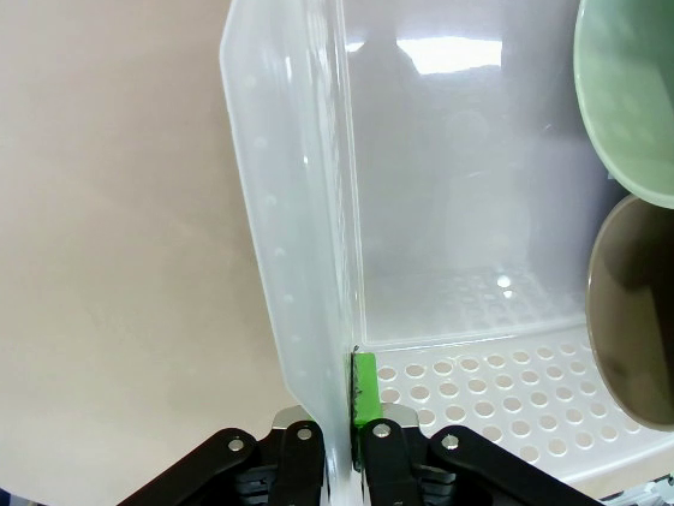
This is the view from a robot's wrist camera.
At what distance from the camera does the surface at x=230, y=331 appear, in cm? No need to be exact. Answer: About 19 centimeters.
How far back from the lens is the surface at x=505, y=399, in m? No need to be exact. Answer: About 0.17 meters.
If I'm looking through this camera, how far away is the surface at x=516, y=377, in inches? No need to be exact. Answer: About 7 inches.
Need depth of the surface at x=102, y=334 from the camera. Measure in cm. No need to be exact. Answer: About 19 centimeters.
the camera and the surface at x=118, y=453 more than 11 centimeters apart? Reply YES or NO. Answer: YES.
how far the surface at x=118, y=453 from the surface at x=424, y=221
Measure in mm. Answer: About 245 millimeters.
